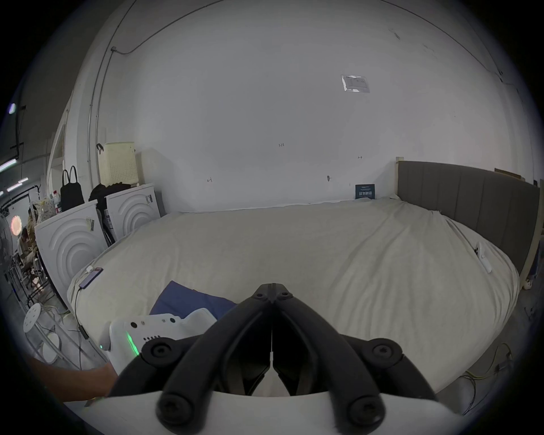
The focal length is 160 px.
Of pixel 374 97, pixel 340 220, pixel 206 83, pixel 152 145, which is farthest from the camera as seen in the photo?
pixel 152 145

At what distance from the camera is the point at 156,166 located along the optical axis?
1.355m

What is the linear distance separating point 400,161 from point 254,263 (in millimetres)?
1284

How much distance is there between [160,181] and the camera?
1399 mm

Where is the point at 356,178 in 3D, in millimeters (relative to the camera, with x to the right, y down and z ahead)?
(669, -312, 1146)

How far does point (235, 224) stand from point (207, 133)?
0.890m

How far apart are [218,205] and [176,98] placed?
1180 millimetres

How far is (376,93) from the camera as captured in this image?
88.0cm

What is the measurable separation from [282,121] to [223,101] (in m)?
0.546

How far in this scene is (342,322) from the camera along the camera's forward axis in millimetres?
264

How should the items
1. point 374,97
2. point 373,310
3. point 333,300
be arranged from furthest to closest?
point 374,97 > point 333,300 > point 373,310

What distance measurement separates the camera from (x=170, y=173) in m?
1.355

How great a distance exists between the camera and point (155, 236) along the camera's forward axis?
81.0cm

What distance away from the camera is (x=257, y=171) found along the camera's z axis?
1.239 m

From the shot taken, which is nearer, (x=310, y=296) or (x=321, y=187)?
(x=310, y=296)

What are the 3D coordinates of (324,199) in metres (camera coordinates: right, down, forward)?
(0.421, -0.144, 1.236)

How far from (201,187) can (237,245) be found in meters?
0.952

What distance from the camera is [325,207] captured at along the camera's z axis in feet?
3.391

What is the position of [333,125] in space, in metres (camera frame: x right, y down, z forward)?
(0.471, -0.710, 1.047)

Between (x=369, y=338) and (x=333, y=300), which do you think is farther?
(x=333, y=300)

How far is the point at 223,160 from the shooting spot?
124.7 cm

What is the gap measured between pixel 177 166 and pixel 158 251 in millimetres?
1024
